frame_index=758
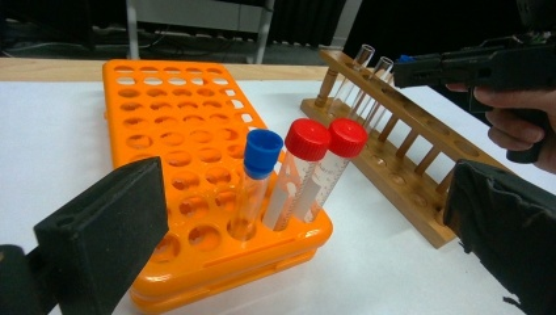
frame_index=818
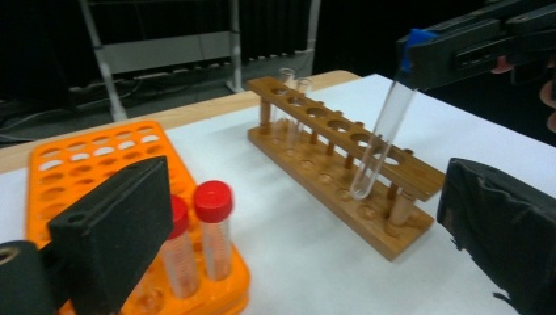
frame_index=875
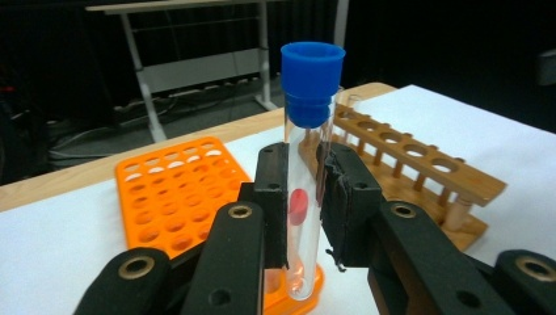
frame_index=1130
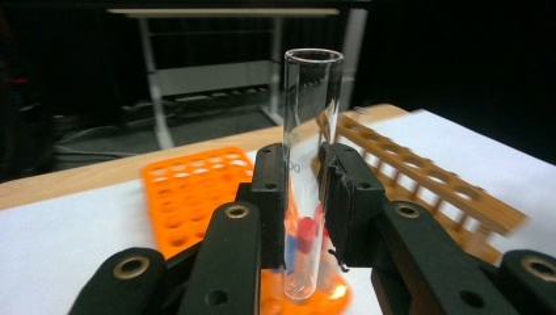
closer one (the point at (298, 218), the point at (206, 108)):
The point at (298, 218)
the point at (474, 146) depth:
20.6 inches
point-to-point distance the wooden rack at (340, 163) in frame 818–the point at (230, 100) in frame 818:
11.1 inches
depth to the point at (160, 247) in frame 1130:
9.4 inches
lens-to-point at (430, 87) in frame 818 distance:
5.9 inches
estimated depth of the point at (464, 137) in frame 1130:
21.7 inches
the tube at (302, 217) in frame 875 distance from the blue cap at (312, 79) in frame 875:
1.7 inches
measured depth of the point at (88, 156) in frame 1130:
60.4 inches
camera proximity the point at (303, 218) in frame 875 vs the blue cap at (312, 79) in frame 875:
The blue cap at (312, 79) in frame 875
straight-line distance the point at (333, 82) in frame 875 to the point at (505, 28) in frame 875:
44.7 inches
